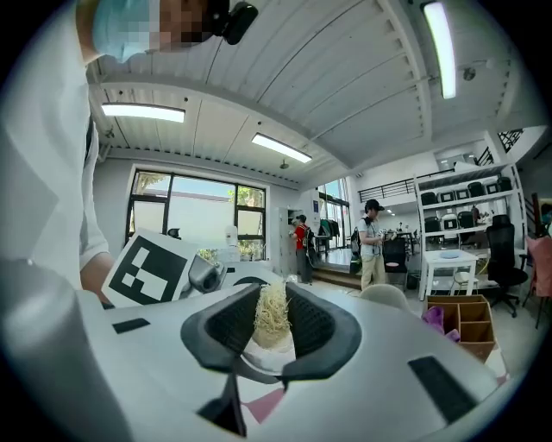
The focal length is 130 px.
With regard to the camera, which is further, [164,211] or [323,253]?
[323,253]

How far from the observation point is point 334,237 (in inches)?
182.39

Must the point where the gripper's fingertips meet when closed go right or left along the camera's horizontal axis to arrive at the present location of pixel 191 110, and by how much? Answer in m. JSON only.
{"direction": "left", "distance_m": 1.226}

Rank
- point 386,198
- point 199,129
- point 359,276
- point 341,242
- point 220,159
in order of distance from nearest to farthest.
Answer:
point 199,129 → point 359,276 → point 220,159 → point 386,198 → point 341,242

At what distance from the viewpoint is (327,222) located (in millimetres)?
4468

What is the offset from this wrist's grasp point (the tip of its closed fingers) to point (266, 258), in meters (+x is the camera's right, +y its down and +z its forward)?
(-0.237, 1.097, 3.647)

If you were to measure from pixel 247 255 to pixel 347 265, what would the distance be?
2.621m

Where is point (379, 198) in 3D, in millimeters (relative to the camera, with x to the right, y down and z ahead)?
(3835, -788, 3998)

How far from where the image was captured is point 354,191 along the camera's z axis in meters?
4.502

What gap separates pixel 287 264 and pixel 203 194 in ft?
9.270

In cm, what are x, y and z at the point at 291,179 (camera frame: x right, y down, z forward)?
(56.6, -130.3, 406.9)

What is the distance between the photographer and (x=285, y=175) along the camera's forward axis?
151.35 inches

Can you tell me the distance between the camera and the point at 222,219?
328.4 cm

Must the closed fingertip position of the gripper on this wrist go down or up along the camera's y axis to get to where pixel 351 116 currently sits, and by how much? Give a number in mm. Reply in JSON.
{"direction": "up", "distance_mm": 1680}

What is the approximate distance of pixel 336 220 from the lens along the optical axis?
4.683 metres

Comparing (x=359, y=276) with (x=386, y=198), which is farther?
(x=386, y=198)

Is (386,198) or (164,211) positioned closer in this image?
(164,211)

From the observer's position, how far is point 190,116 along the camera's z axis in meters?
1.503

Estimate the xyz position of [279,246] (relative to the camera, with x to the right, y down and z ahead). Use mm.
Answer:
(140, 680, 3253)

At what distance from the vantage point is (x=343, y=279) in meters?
2.409

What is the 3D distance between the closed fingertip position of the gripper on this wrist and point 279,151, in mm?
2303

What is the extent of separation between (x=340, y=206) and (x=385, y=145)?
2.862 meters

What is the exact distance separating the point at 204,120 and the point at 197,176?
1.639 m

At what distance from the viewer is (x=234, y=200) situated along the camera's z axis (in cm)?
349.6

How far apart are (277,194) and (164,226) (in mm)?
3132

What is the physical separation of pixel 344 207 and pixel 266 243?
3.308 metres

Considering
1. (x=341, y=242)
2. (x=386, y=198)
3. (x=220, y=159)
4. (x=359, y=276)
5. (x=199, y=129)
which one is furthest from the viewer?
(x=341, y=242)
